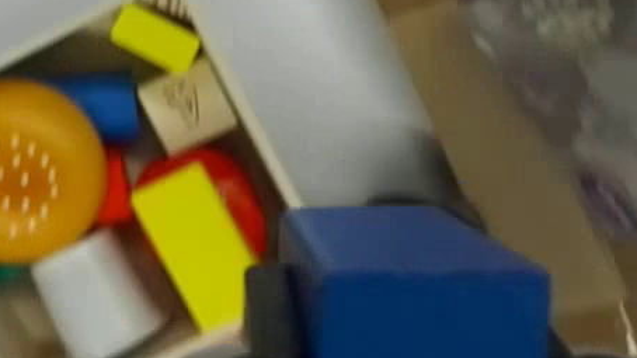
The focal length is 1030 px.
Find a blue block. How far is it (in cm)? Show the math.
Position in the image: (421, 299)
Endpoints: (305, 347), (546, 347)
Size in the image = 546 - 305 = 241 px
Actual size: about 3.2 cm
Depth = focal length * actual size / size in the image = 1030 * 3.2 / 241 = 13.7 cm
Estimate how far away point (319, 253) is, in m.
0.144
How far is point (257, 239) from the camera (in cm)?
37.4
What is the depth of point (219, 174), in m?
0.372
